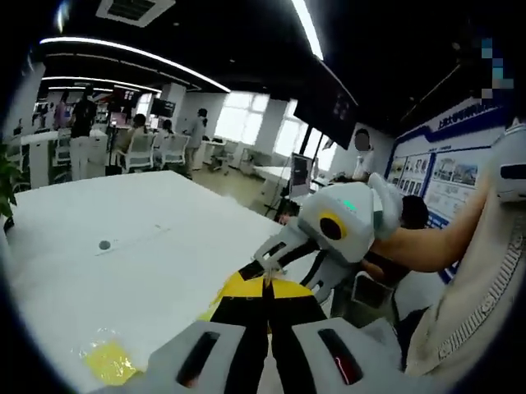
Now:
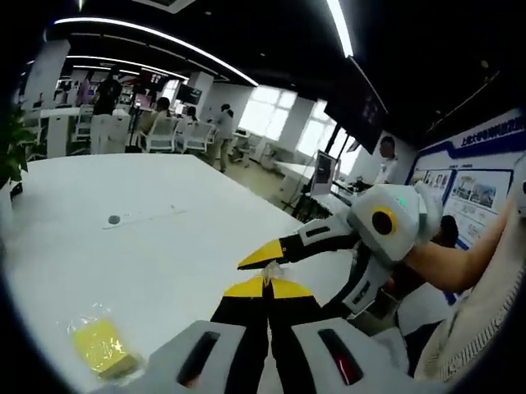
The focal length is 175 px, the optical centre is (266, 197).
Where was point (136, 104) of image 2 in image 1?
[111, 123]
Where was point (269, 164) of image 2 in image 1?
[249, 169]
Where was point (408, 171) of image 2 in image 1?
[388, 159]
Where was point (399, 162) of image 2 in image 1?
[377, 152]
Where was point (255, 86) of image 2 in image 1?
[227, 92]
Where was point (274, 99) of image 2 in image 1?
[247, 104]
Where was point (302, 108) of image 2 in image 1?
[275, 110]
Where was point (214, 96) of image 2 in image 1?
[188, 106]
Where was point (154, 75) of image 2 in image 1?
[127, 91]
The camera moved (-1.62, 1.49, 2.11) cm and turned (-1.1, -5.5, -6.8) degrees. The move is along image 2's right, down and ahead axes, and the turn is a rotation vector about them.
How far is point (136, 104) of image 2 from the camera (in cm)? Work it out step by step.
Same point in image 1: (111, 123)
Lens distortion: too large to triangulate
Estimated depth ≈ 214.0 cm
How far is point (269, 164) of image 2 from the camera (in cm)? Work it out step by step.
Same point in image 1: (249, 169)
Lens distortion: small
With the camera's turn undone = (249, 169) rotated by (1.1, 5.5, 6.8) degrees = (269, 165)
Parallax in y = 165 - 164 = 1 px, too small to triangulate
Estimated depth ≈ 508.8 cm
